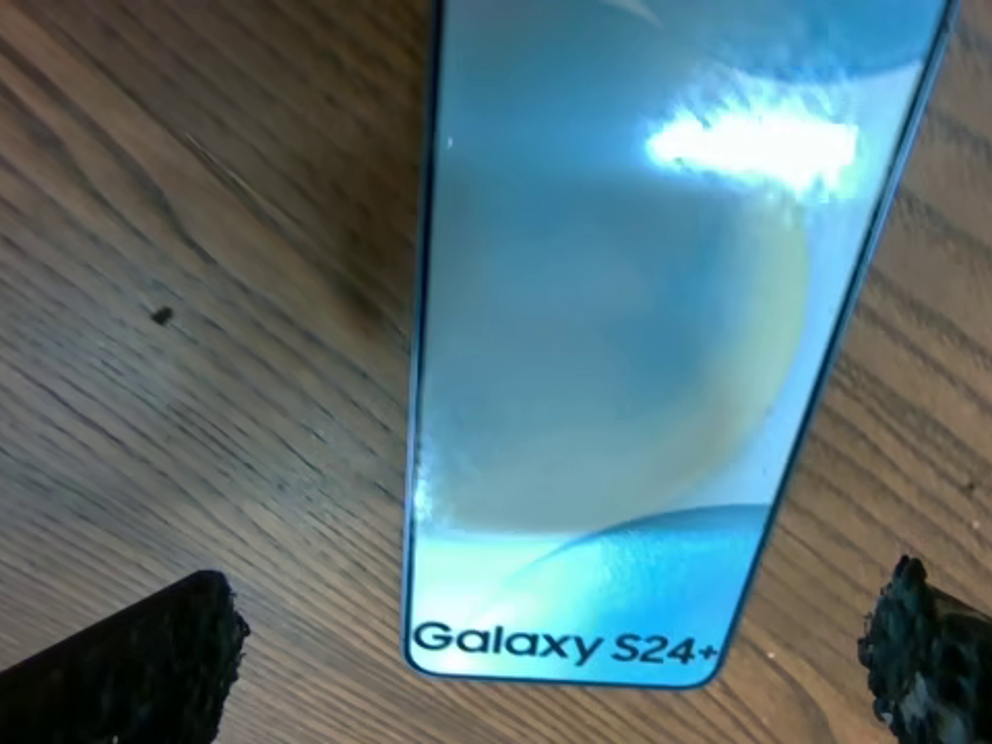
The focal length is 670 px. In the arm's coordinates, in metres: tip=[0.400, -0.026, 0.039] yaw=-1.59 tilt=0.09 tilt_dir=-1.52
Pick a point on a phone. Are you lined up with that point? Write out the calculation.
Phone: pixel (672, 135)
Going straight down, the gripper lands at: (544, 464)
Gap right in the picture: about 0.020 m
Gap up in the picture: about 0.060 m
Picture right, in the arm's axes = (cos(yaw), sin(yaw)) = (cos(-1.59), sin(-1.59)) = (-0.019, -1.000)
Picture up, in the arm's axes = (-sin(yaw), cos(yaw)) = (1.000, -0.019)
Move = gap right * picture right + gap up * picture up = 0.020 * (-0.019, -1.000) + 0.060 * (1.000, -0.019) = (0.060, -0.021) m
New position = tip + move = (0.400, -0.026) + (0.060, -0.021) = (0.460, -0.047) m
Distance to move = sqrt(0.060^2 + (-0.021)^2) = 0.064 m
Lined up (within 0.02 m)? 0.064 >= 0.02, so no
